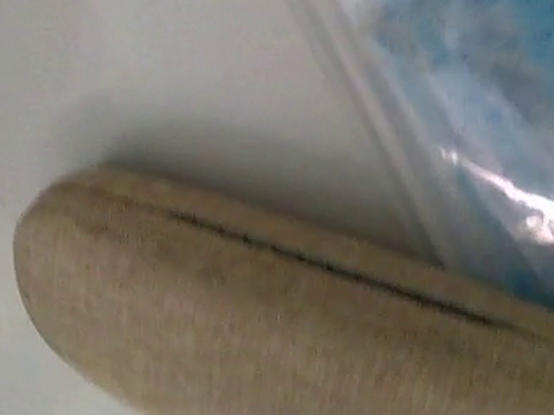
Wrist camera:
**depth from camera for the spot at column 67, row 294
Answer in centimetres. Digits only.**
16.4

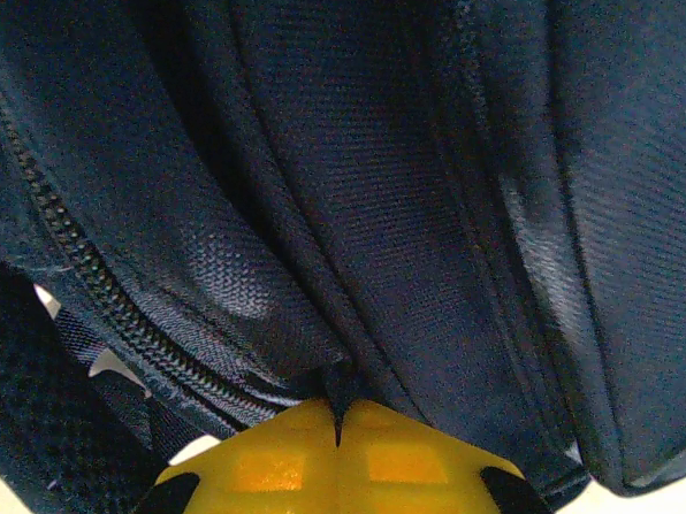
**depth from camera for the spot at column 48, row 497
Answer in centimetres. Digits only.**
10.0

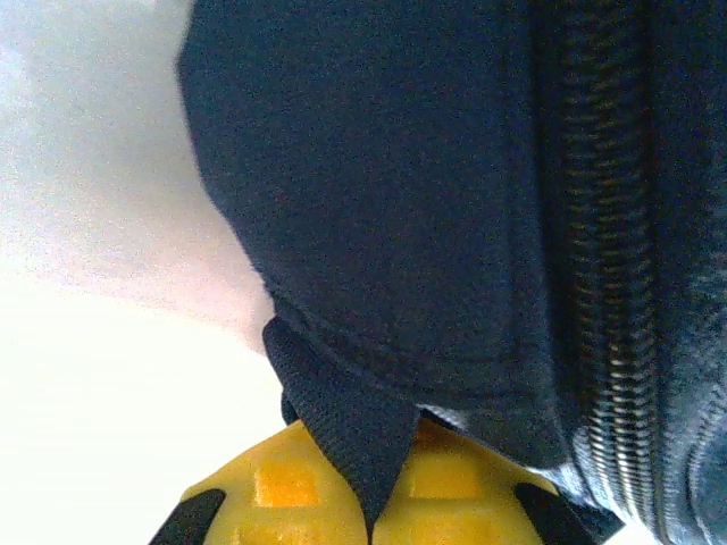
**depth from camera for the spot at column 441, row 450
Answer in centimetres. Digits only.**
7.4

